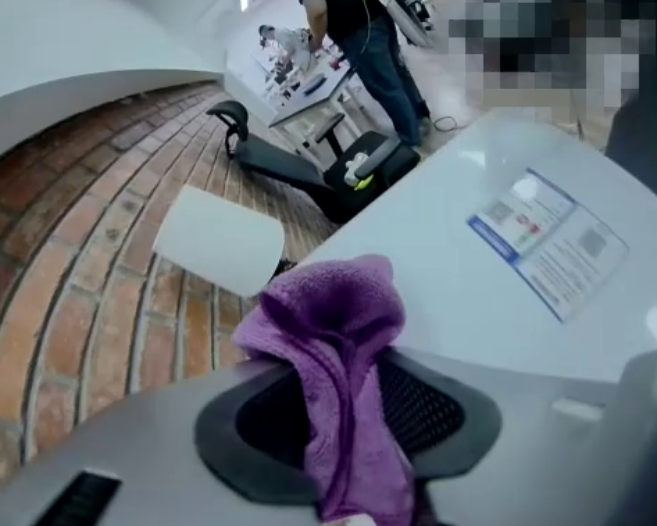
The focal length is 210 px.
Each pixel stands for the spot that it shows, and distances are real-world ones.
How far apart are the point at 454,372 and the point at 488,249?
90mm

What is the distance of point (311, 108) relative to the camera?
1.228 m

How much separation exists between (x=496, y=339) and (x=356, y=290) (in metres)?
0.090

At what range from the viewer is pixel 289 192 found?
1151 millimetres

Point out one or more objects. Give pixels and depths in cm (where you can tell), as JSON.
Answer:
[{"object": "purple cloth", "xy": [334, 333]}, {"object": "microwave", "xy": [447, 258], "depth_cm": 13.1}]

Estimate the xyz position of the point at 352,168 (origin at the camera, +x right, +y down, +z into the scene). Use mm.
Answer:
(128, -519, 1077)

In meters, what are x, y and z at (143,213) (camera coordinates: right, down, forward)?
(-0.370, -0.092, 0.338)

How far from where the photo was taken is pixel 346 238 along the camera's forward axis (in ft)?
0.648

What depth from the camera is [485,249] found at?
0.381 ft

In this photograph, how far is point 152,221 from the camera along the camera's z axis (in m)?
0.347

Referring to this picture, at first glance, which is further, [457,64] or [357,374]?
[457,64]

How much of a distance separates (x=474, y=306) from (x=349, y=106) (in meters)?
3.068

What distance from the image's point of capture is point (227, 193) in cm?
63.8

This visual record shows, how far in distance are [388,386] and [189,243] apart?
0.294m

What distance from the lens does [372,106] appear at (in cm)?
202.4

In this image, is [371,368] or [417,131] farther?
[417,131]

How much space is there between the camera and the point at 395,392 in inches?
3.17

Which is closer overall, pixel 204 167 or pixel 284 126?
pixel 204 167
